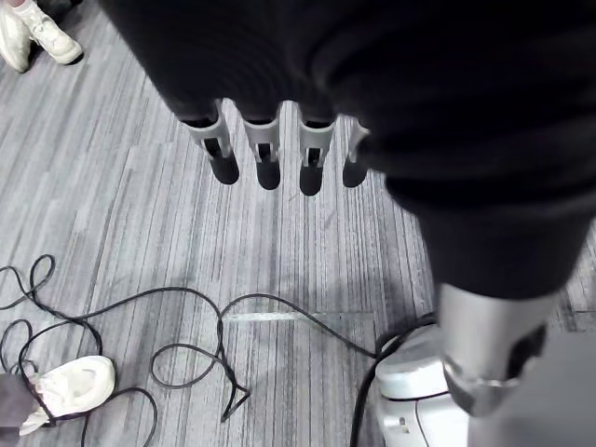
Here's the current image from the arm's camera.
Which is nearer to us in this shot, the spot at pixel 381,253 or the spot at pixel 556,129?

the spot at pixel 556,129

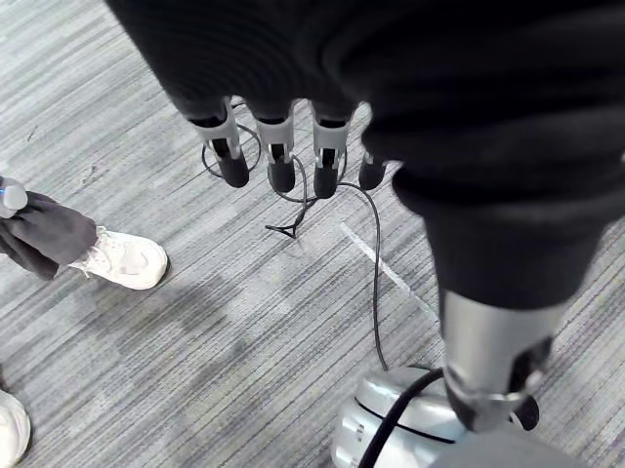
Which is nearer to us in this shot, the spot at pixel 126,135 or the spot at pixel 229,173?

the spot at pixel 229,173

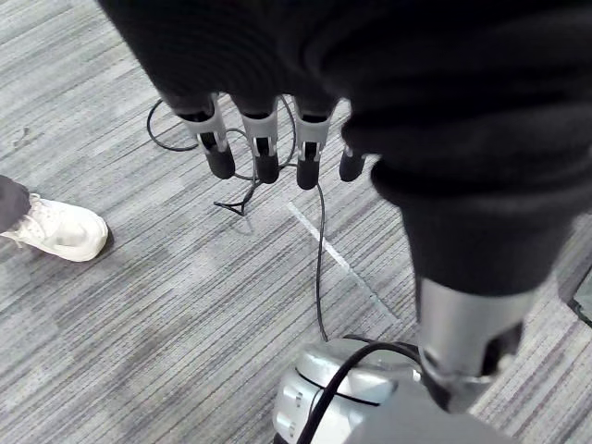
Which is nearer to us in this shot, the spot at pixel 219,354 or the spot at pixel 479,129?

the spot at pixel 479,129

